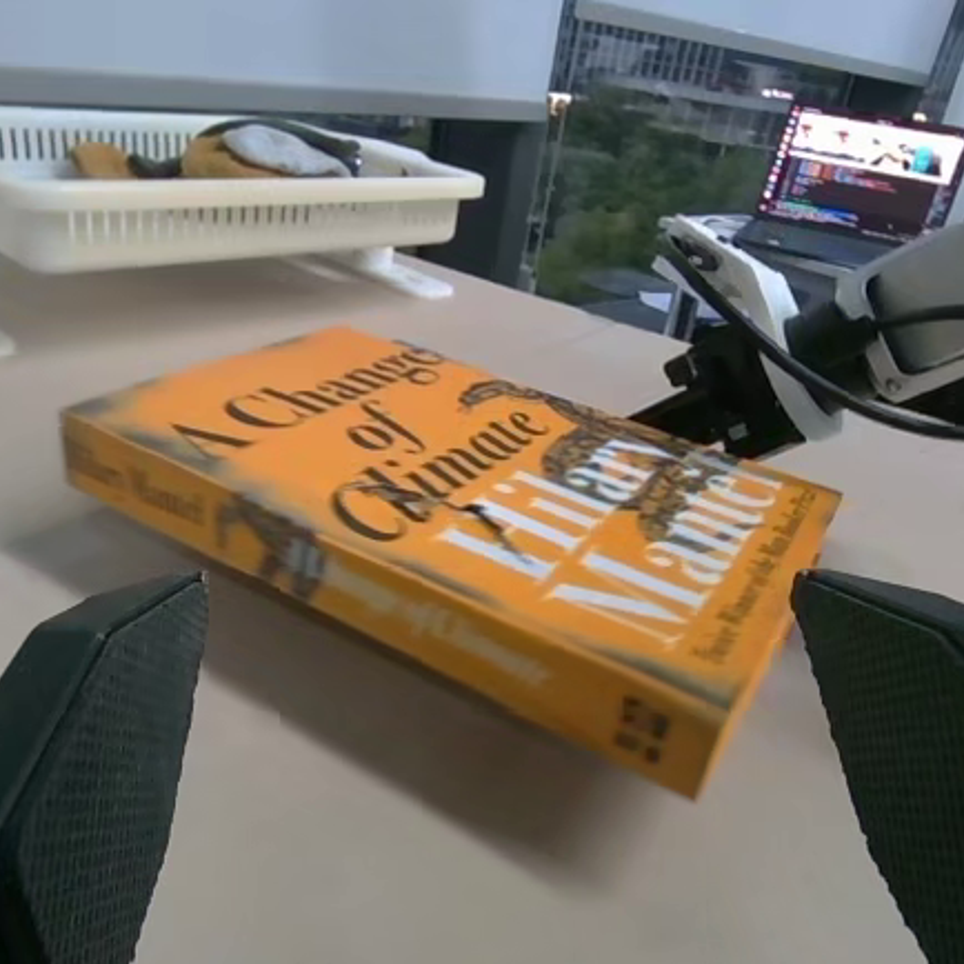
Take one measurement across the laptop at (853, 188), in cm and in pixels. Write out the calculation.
Physical size ~ 27.4 cm
Endpoints: (769, 174), (951, 206)
Apparent size = sqrt((951 - 769)**2 + (206 - 174)**2) = 185 px
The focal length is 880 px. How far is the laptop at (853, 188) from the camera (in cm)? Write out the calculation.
Depth = focal length * physical size / apparent size = 880 * 27.4 / 185 = 130.3 cm
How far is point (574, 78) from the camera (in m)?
1.355
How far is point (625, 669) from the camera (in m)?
0.215
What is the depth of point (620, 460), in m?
0.327
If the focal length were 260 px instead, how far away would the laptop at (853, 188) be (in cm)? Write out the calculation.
Depth = focal length * physical size / apparent size = 260 * 27.4 / 185 = 38.5 cm
